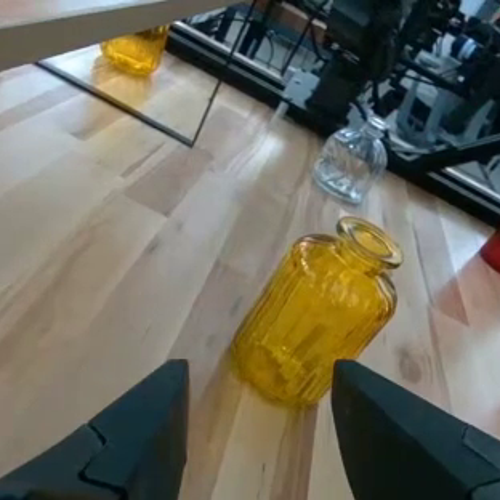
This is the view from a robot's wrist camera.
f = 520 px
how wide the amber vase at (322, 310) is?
About 5.8 cm
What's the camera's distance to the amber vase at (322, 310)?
About 24.9 cm
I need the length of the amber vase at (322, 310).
About 10.3 cm
